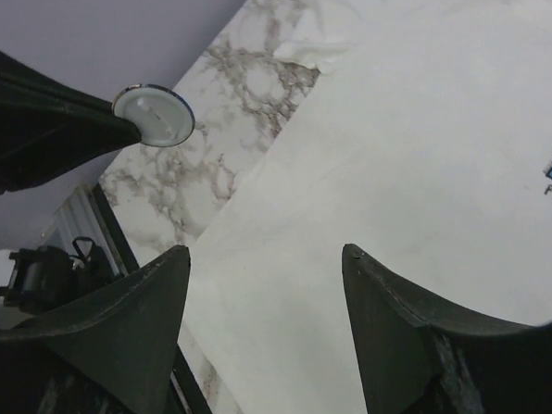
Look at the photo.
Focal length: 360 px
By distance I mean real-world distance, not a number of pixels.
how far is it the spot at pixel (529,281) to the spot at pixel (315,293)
Straight line: 20.3 centimetres.
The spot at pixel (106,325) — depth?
That's 7.8 centimetres.
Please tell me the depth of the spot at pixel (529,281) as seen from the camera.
Estimated at 30.9 centimetres.
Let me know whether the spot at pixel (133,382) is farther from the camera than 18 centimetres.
no
